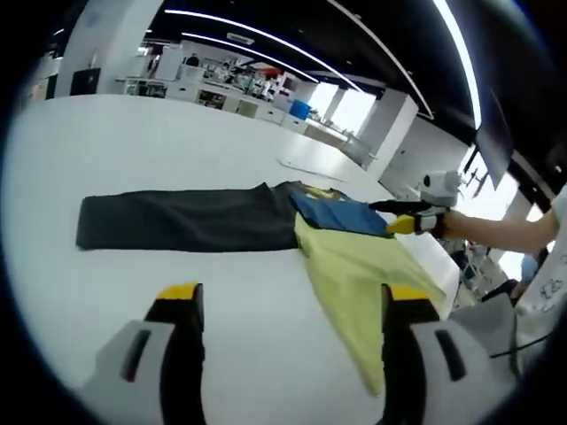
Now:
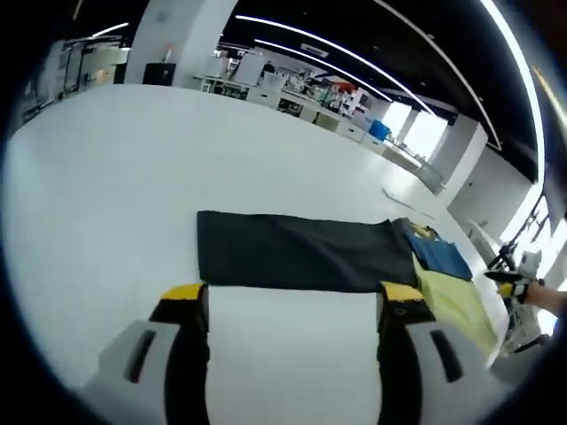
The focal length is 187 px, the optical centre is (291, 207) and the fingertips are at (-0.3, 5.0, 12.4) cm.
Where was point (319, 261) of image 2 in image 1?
[170, 225]
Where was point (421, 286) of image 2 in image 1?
[300, 243]
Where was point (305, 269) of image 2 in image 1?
[155, 232]
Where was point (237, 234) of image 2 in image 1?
[107, 210]
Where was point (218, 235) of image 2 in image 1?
[94, 213]
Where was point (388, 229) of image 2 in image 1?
[264, 192]
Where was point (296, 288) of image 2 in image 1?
[145, 248]
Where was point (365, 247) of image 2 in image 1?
[223, 209]
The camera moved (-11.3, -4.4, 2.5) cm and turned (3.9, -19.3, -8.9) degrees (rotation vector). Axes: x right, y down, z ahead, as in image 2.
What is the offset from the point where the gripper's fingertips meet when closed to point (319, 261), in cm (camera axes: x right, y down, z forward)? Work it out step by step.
Same point in image 1: (170, 225)
Lens distortion: too large to triangulate
Estimated depth ≈ 20.8 cm
Right of the camera ≈ 3.3 cm
Down from the camera ≈ 6.3 cm
Offset = (right, down, depth) - fingertips = (3.3, 6.3, 20.8) - (-0.3, 5.0, 12.4) = (3.6, 1.3, 8.4) cm
Between the fingers? no
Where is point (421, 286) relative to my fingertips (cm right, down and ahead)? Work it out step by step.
Same point in image 1: (300, 243)
Lens distortion: too large to triangulate
Estimated depth ≈ 22.7 cm
Right of the camera ≈ 21.0 cm
Down from the camera ≈ 12.8 cm
Offset = (right, down, depth) - fingertips = (21.0, 12.8, 22.7) - (-0.3, 5.0, 12.4) = (21.3, 7.8, 10.3) cm
Between the fingers? no
